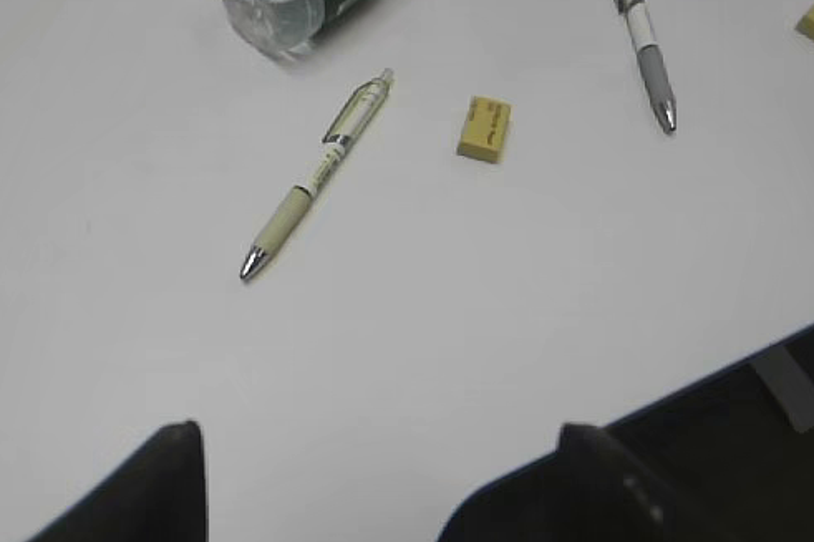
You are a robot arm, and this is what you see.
### Say the depth of the eraser located at <481, 143>.
41.2 cm

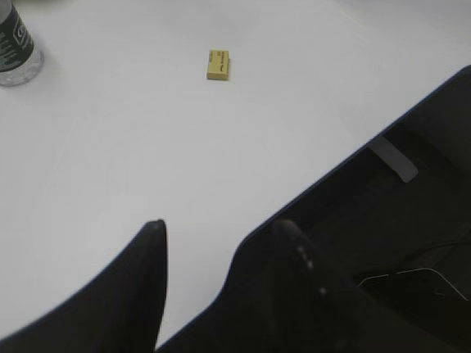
### Say the depth of the eraser located at <219, 57>.
42.1 cm

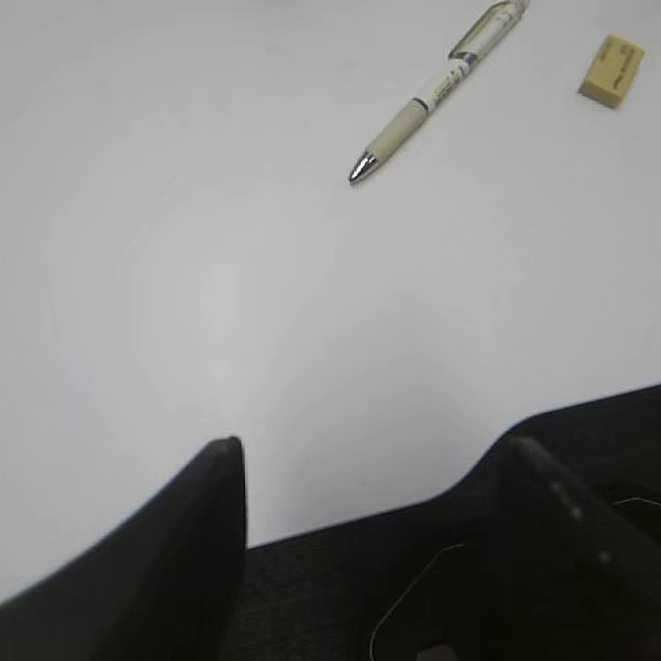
### Say the depth of the eraser located at <609, 79>.
34.5 cm

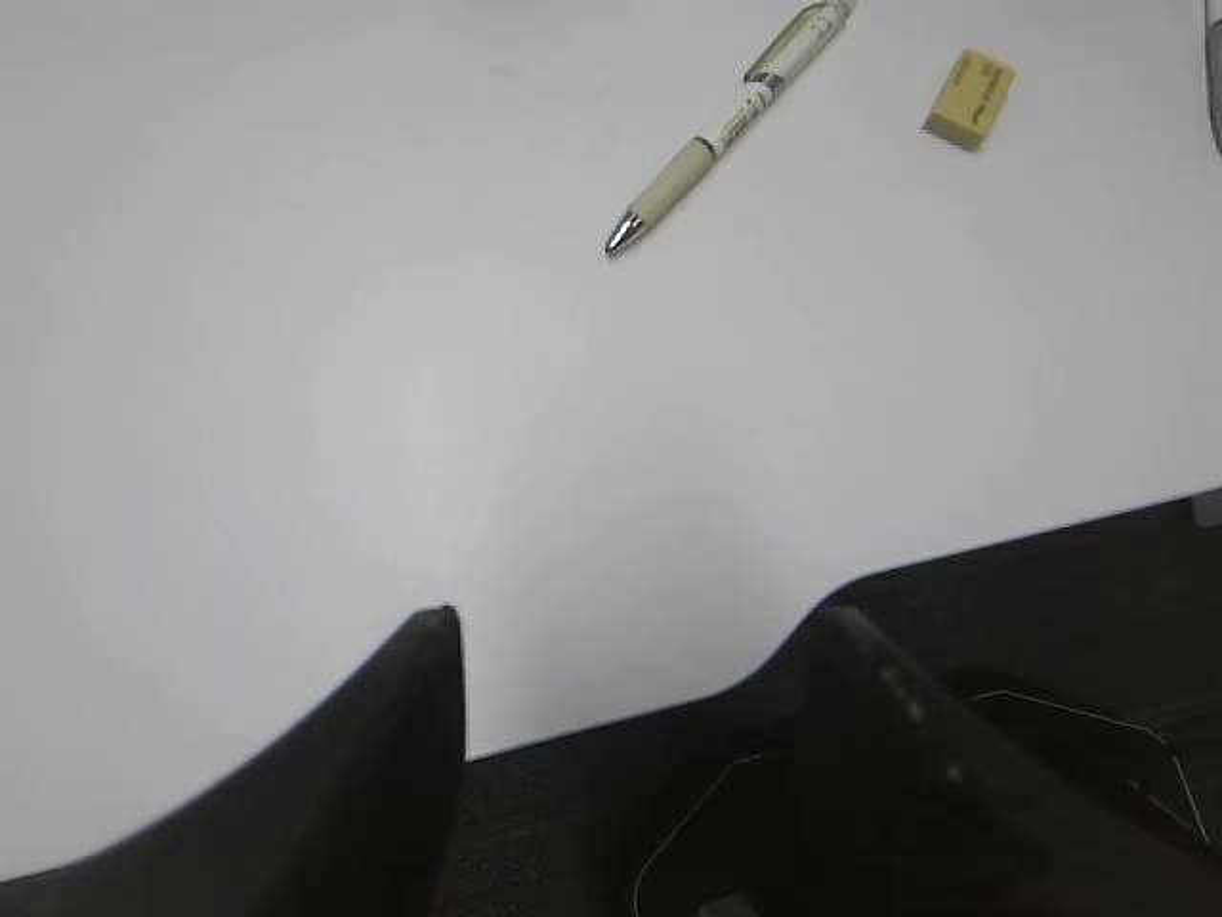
### Say the depth of the pen located at <690, 163>.
33.6 cm

